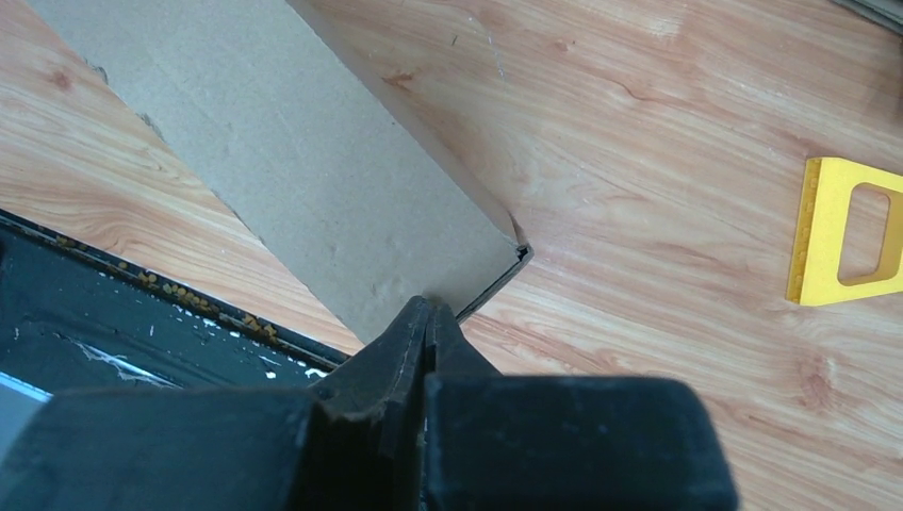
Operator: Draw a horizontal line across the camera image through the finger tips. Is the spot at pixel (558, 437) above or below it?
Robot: below
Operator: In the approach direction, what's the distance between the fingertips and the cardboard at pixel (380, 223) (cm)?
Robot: 2.2 centimetres
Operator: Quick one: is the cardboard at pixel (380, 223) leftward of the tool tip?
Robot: yes
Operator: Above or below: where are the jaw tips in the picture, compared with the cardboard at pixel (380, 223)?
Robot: below
